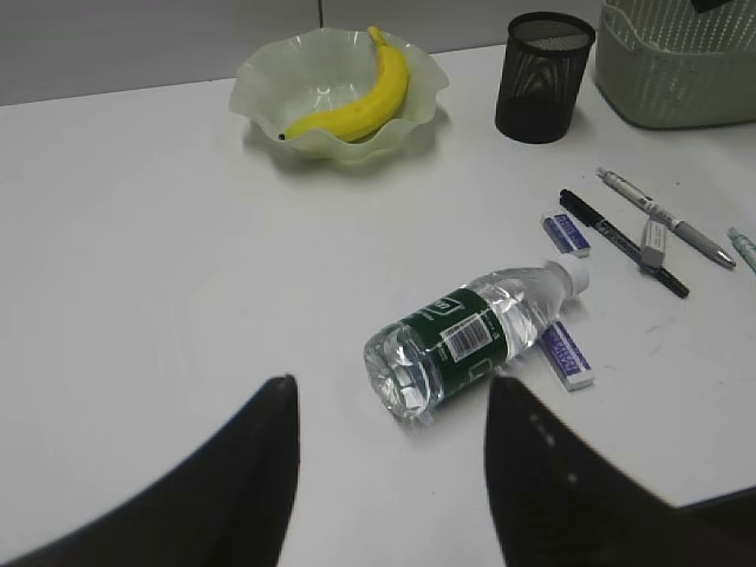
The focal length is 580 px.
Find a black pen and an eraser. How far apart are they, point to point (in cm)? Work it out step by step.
Black pen: pixel (571, 201), depth ≈ 52.2 cm
Eraser: pixel (568, 360), depth ≈ 40.5 cm
Offset across the image ≈ 13.0 cm
Depth offset = 52.2 − 40.5 = 11.7 cm
Distance = √(offset across the image² + depth offset²) = √(13.0² + 11.7²) = 17.5 cm
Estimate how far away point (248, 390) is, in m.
0.401
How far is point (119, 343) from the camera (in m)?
0.428
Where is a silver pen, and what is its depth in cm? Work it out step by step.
Location: (706, 247)
Opposite edges: (597, 168), (734, 266)
Apparent size = √((734 − 597)² + (266 − 168)²) = 168 px
Physical size ≈ 14.7 cm
Distance = focal length × physical size ÷ apparent size = 580 × 14.7 ÷ 168 = 50.8 cm
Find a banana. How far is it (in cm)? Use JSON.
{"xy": [350, 123], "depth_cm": 57.0}
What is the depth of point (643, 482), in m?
0.358
